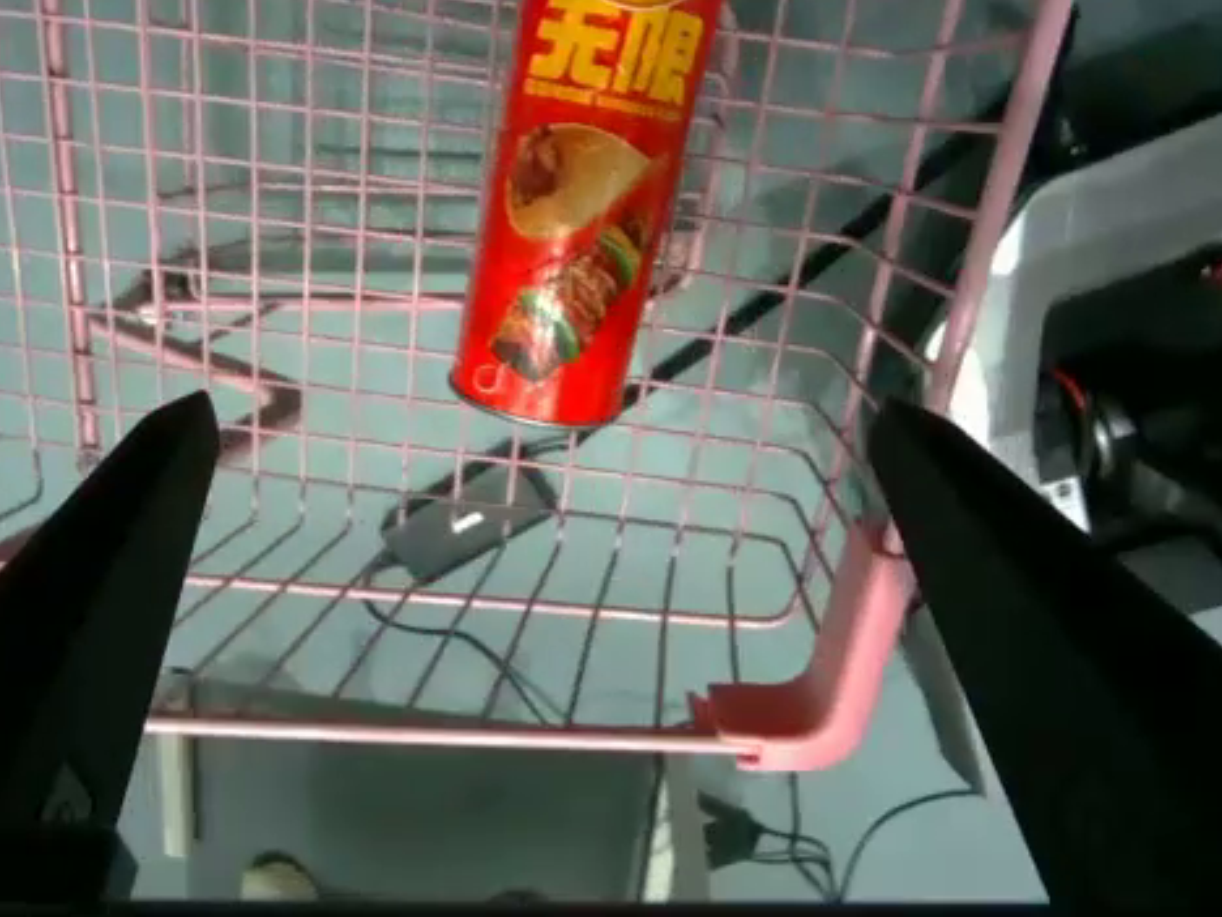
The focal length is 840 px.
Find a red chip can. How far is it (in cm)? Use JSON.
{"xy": [617, 30], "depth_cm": 24.8}
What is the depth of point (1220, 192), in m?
0.62
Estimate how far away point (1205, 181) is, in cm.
61.9
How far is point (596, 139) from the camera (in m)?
0.26
